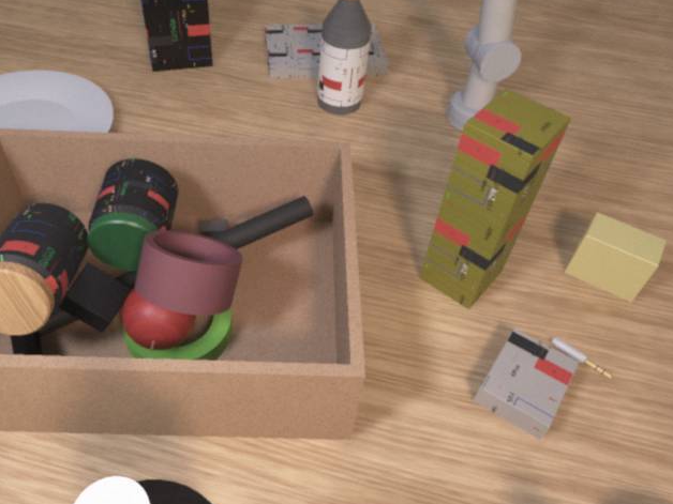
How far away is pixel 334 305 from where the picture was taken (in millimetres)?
690

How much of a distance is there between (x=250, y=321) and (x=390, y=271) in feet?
0.591

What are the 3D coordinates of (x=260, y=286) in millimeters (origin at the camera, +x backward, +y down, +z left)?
(-699, 39, 86)

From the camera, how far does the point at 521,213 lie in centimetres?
64.0

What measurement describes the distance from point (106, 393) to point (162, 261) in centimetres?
12.1

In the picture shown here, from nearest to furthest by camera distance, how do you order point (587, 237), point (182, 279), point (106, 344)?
point (182, 279)
point (106, 344)
point (587, 237)

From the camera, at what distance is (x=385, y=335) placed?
0.673 m

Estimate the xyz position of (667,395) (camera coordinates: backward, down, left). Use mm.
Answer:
(-654, 149, -343)

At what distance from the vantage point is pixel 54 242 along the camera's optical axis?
1.777 ft

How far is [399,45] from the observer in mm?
1075

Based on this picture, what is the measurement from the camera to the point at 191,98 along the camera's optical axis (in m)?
0.929

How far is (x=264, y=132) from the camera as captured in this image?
2.917 feet

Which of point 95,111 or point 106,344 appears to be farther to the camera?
point 95,111

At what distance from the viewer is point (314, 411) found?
21.40 inches

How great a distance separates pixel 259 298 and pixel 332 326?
0.089m

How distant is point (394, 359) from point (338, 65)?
0.437 metres
